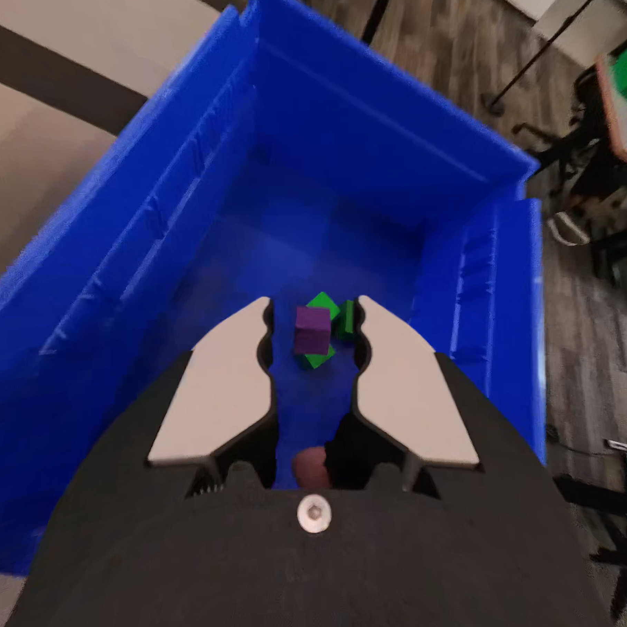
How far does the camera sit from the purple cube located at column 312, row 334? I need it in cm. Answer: about 14.3 cm
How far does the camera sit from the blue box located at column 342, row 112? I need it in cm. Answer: about 20.3 cm
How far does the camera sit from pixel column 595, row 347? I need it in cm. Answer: about 191.9 cm
